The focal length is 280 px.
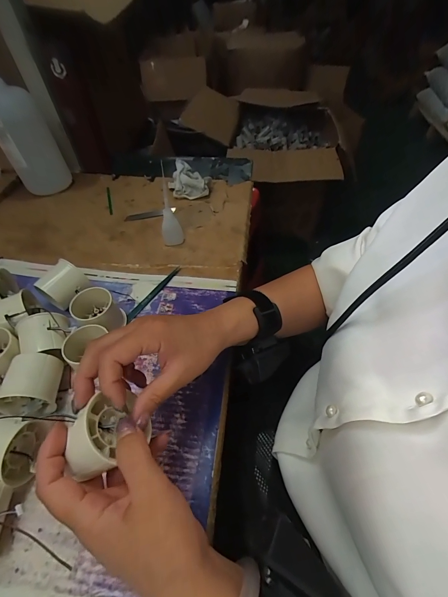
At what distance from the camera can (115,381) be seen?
0.21 meters

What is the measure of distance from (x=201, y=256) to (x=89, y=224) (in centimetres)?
23.7

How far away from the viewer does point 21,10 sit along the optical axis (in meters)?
0.47

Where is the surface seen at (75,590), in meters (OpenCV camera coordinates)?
(-0.119, 0.235, 0.226)

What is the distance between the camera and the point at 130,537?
0.17 meters

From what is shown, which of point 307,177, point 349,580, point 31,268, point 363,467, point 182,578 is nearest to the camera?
point 182,578

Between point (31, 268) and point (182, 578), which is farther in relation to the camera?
point (31, 268)

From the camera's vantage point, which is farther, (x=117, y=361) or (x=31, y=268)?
(x=31, y=268)

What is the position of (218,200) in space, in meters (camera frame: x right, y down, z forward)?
(-0.012, -0.201, 0.577)

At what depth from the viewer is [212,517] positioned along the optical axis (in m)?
0.26

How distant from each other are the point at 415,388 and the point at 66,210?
616mm

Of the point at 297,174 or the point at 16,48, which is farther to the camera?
the point at 297,174

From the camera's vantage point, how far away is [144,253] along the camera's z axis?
18.69 inches

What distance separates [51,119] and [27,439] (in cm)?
60.5

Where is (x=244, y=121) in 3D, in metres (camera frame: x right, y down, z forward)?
(0.120, -1.037, 1.644)

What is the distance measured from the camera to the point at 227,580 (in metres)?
0.18

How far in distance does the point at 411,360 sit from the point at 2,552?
1.203 ft

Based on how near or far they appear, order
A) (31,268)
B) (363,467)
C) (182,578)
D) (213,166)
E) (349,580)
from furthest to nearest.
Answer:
(213,166) → (31,268) → (349,580) → (363,467) → (182,578)

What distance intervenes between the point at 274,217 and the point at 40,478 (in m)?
1.47

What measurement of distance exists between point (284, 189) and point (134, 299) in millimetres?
1217

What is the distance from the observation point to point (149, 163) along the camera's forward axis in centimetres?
69.6

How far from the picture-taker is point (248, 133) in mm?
1599

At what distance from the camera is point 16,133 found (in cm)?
50.2
